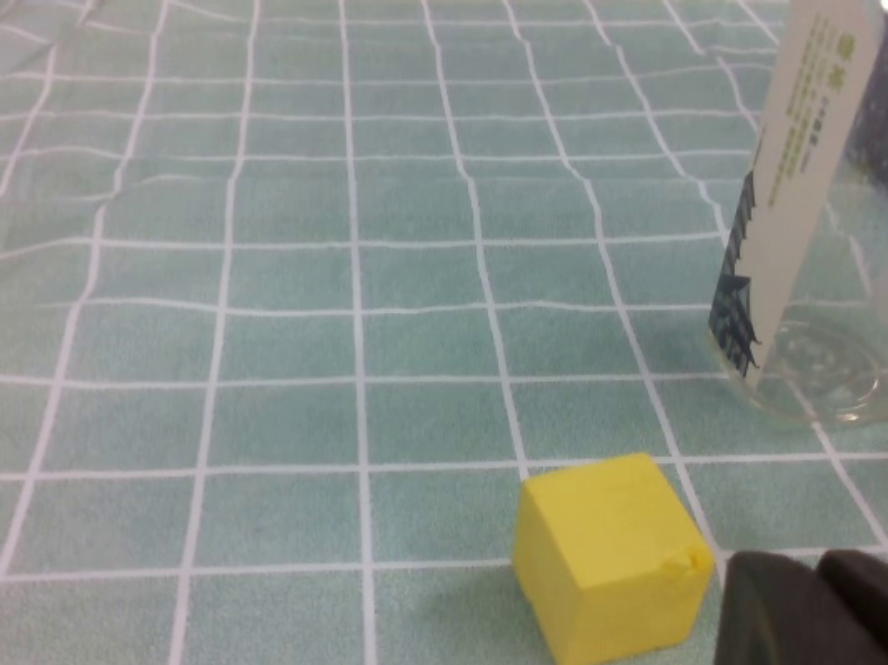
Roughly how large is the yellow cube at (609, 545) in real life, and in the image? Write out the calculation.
True span ≈ 4.9 cm
Opposite edges: (589, 464), (637, 656)
Apparent span = √((637 - 589)² + (656 - 464)²) = 198 px
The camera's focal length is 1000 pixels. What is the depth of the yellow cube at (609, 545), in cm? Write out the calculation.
Depth = focal length · true span / apparent span = 1000 · 4.9 / 198 = 24.7 cm
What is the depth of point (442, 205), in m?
0.411
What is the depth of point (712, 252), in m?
0.389
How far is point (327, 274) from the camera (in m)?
0.371
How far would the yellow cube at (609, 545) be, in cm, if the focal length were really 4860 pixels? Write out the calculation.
Depth = focal length · true span / apparent span = 4860 · 4.9 / 198 = 120.3 cm
